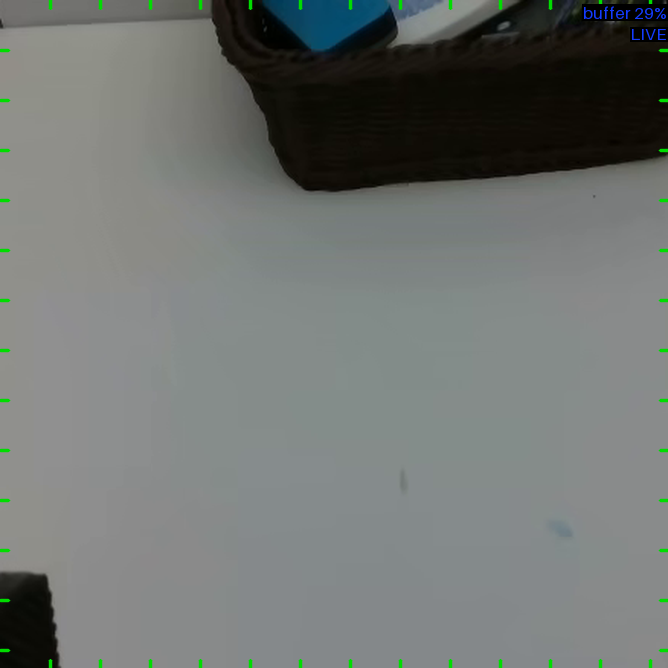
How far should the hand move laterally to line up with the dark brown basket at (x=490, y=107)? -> right 9 cm
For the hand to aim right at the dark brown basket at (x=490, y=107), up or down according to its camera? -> up
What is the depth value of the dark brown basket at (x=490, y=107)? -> 45 cm
